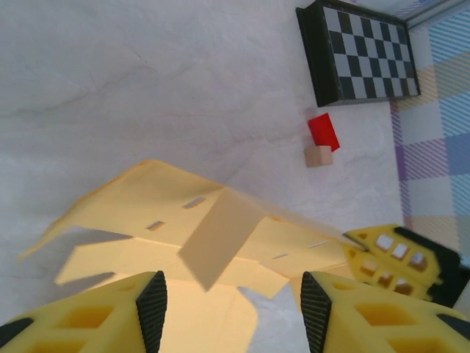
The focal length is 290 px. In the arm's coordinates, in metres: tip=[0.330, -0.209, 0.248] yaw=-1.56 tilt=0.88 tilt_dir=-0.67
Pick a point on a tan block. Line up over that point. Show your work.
Tan block: pixel (319, 156)
Where the gripper would land: (106, 256)
Gap right in the picture ≈ 0.314 m
Gap up in the picture ≈ 0.134 m
Picture right, in the arm's axes = (cos(yaw), sin(yaw)) = (cos(-1.56), sin(-1.56)) = (0.011, -1.000)
Picture up, in the arm's axes = (-sin(yaw), cos(yaw)) = (1.000, 0.011)
Move = gap right × picture right + gap up × picture up = 0.314 × (0.011, -1.000) + 0.134 × (1.000, 0.011) = (0.137, -0.313) m
New position = tip + move = (0.330, -0.209) + (0.137, -0.313) = (0.467, -0.522) m
Length of the move = √(0.137² + (-0.313)²) = 0.342 m
Lined up to begin with (within 0.02 m)? 0.342 ≥ 0.02, so no
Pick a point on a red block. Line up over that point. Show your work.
Red block: pixel (320, 125)
Where the gripper would land: (106, 256)
Gap right in the picture ≈ 0.330 m
Gap up in the picture ≈ 0.189 m
Picture right, in the arm's axes = (cos(yaw), sin(yaw)) = (cos(-1.56), sin(-1.56)) = (0.011, -1.000)
Picture up, in the arm's axes = (-sin(yaw), cos(yaw)) = (1.000, 0.011)
Move = gap right × picture right + gap up × picture up = 0.330 × (0.011, -1.000) + 0.189 × (1.000, 0.011) = (0.193, -0.328) m
New position = tip + move = (0.330, -0.209) + (0.193, -0.328) = (0.523, -0.537) m
Length of the move = √(0.193² + (-0.328)²) = 0.381 m
Lined up to begin with (within 0.02 m)? 0.381 ≥ 0.02, so no
